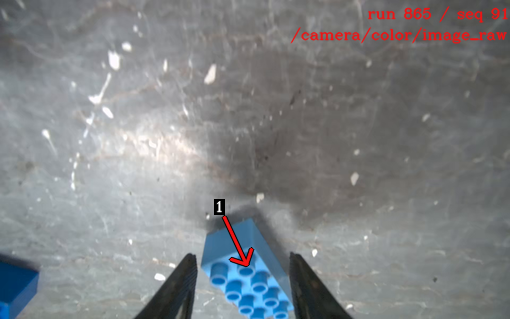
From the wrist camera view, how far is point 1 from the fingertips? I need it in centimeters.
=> 0.6 cm.
